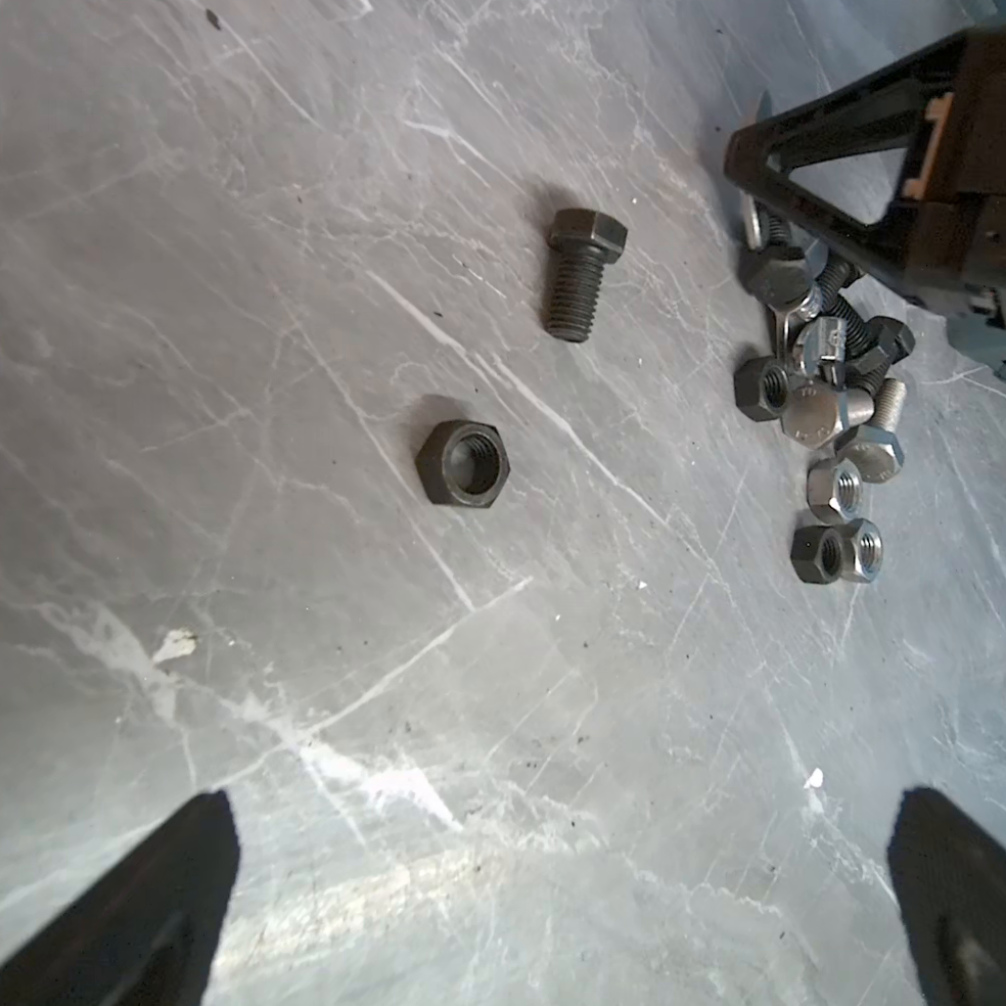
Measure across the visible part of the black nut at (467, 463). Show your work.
Actual span ≈ 2.4 cm
Opposite edges: (415, 463), (508, 463)
Span in the image = 508 - 415 = 93 px
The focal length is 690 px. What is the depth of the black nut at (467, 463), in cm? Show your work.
Depth = focal length · actual span / span in the image = 690 · 2.4 / 93 = 17.8 cm
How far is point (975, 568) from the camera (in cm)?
39.5
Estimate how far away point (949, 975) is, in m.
0.088
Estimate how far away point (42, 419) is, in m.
0.131
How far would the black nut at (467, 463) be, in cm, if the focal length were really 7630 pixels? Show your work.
Depth = focal length · actual span / span in the image = 7630 · 2.4 / 93 = 196.9 cm
